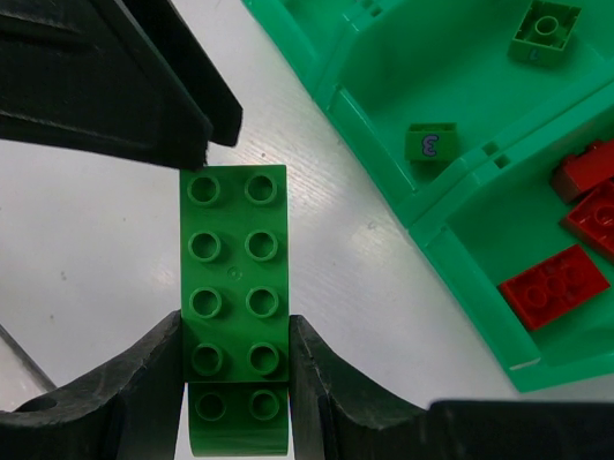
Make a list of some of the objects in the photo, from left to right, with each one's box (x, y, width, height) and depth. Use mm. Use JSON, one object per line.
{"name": "red toy brick", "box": [499, 244, 110, 87], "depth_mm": 266}
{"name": "red toy brick", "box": [551, 139, 63, 64], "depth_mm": 263}

